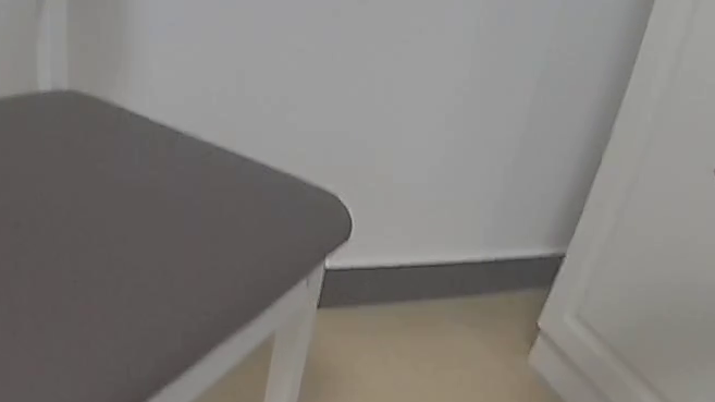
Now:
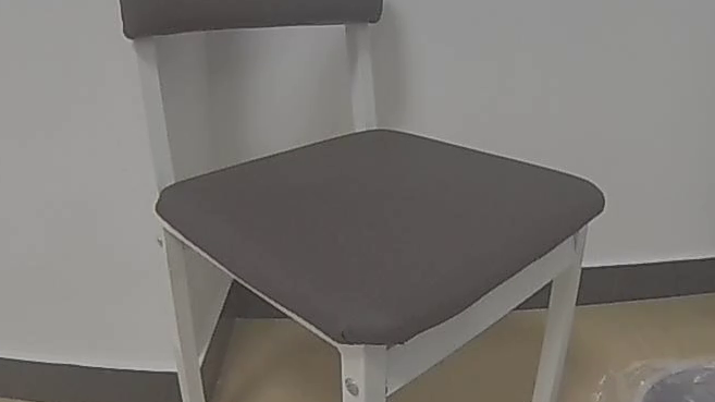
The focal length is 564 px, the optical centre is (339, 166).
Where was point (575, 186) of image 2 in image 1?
[317, 205]
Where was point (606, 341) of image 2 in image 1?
[350, 353]
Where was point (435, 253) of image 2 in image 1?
[56, 332]
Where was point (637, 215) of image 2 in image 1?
[389, 212]
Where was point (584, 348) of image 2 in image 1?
[324, 362]
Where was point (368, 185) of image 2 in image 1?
[3, 184]
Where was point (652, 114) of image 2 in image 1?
[423, 101]
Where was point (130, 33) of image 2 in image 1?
out of view
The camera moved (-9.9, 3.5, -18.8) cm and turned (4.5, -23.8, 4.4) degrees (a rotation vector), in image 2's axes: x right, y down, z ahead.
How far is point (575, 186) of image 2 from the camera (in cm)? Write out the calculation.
Match in image 1: (317, 205)
Lens distortion: too large to triangulate
Estimated depth: about 60.3 cm
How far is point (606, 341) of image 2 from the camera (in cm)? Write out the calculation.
Match in image 1: (350, 353)
Lens distortion: too large to triangulate
Estimated depth: about 100.1 cm
